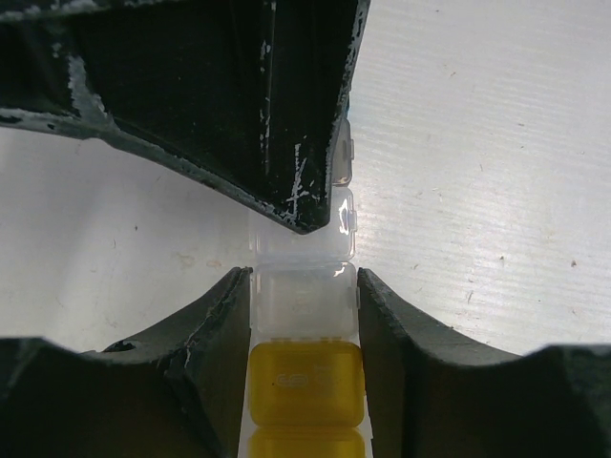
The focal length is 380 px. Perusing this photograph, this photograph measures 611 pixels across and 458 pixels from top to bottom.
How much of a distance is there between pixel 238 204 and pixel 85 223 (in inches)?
2.85

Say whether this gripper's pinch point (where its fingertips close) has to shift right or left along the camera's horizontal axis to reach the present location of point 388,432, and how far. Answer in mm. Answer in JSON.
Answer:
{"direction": "right", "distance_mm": 20}

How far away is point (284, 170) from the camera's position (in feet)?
0.36

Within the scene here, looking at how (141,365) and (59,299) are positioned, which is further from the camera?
(59,299)

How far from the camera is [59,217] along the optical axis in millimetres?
173

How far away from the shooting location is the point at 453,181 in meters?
0.16

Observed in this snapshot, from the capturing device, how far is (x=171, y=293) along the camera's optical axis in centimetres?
16.4

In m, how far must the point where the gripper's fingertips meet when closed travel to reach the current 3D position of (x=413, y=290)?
0.05

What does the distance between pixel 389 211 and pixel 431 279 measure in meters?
0.03

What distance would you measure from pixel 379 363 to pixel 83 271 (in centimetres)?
13.9

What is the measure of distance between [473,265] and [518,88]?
83mm

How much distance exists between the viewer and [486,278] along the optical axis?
15.6 centimetres

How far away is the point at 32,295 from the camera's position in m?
0.17

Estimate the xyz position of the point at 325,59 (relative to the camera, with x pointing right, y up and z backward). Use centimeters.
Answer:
(0.5, 4.3, -9.2)

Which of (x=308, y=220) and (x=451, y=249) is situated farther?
(x=451, y=249)

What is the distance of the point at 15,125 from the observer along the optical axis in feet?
0.20

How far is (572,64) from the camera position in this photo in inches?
6.54

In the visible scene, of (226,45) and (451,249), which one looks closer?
(226,45)

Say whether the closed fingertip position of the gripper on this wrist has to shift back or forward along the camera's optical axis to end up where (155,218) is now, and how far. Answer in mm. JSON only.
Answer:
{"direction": "forward", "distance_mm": 20}

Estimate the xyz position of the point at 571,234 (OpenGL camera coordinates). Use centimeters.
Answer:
(11.2, -0.1, -15.6)

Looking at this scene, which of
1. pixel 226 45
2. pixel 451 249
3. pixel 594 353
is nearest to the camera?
pixel 594 353

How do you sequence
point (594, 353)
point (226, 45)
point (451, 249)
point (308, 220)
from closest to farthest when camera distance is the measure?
point (594, 353) → point (226, 45) → point (308, 220) → point (451, 249)

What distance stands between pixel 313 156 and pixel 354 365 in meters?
0.07

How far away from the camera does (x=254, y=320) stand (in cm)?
14.3

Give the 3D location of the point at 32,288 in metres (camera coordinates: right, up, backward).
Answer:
(-0.125, -0.026, -0.169)

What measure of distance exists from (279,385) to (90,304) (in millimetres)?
97

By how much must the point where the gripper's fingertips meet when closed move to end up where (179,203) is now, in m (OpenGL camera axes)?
(-0.057, 0.031, -0.020)
